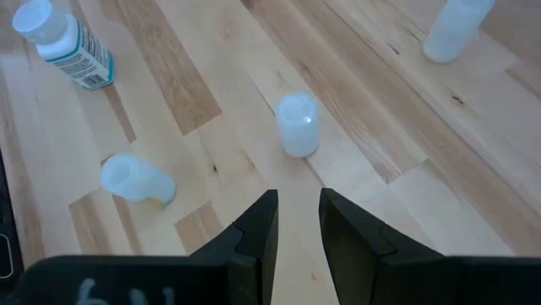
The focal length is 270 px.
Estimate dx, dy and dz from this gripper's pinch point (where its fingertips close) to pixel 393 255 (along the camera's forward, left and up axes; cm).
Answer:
(-5.1, -1.5, -0.3)

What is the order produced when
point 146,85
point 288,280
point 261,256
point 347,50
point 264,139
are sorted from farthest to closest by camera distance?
point 146,85
point 347,50
point 264,139
point 288,280
point 261,256

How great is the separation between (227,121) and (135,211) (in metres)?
0.12

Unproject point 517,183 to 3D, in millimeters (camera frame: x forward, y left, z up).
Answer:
(221, -199, -24)

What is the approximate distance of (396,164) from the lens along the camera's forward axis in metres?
0.24

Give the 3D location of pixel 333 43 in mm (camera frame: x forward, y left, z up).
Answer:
(294, -65, 118)

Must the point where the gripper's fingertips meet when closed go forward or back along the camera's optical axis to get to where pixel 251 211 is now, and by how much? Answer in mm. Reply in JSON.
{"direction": "back", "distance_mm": 26}

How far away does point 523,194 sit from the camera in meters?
0.22

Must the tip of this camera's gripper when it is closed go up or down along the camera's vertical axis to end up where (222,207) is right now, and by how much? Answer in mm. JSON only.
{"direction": "down", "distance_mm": 30}

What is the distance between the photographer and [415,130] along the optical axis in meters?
0.25

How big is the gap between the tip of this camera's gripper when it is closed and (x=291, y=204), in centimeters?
13.6

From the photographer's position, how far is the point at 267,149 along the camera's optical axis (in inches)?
10.36

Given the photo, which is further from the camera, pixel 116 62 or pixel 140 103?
pixel 116 62

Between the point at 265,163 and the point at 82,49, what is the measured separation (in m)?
0.22

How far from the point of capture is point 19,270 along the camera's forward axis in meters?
0.25

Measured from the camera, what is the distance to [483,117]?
0.24m

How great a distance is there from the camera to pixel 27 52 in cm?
35.8

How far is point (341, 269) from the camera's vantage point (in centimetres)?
8.0

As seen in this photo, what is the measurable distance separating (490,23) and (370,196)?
22.0cm

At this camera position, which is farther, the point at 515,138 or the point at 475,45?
the point at 475,45

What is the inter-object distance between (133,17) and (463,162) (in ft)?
1.34

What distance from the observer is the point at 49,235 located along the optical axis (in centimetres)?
26.4

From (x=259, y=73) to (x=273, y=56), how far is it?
2.6cm

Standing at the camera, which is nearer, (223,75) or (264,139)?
(264,139)

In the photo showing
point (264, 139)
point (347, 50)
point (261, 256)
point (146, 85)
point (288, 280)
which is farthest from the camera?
point (146, 85)

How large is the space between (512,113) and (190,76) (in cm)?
31.6

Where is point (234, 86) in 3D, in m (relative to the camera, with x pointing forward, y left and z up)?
(0.293, 0.041, 0.071)
